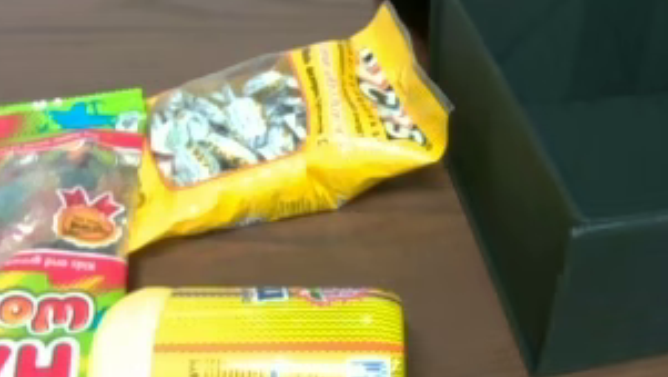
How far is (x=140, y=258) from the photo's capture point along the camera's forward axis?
32.5 cm

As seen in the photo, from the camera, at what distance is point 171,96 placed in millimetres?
370

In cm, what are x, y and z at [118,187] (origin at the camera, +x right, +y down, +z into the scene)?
(-8.9, 0.1, 32.7)

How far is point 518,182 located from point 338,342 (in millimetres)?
93

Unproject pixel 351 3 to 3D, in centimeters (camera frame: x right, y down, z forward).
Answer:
(1.5, -12.3, 50.5)

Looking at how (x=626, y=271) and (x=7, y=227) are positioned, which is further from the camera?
(x=7, y=227)

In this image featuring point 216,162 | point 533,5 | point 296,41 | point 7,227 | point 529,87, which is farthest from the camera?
point 296,41

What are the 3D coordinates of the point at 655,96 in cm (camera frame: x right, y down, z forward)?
(18.7, -5.4, 40.2)

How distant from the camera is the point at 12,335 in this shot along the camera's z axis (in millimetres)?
266

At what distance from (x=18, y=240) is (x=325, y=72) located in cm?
14.9

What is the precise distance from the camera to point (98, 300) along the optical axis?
0.284m

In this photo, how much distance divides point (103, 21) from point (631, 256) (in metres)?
0.381

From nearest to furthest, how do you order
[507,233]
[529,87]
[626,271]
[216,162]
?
[626,271]
[507,233]
[216,162]
[529,87]

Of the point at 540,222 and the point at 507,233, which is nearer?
the point at 540,222

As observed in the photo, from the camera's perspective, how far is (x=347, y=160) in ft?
1.055

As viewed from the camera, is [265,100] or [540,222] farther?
[265,100]

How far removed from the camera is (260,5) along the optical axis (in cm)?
50.6

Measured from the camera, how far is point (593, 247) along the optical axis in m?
0.217

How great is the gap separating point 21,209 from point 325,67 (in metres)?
0.144

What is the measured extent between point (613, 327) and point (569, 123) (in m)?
0.162

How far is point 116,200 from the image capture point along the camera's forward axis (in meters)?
0.321

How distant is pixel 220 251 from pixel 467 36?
141 mm

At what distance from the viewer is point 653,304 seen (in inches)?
9.70
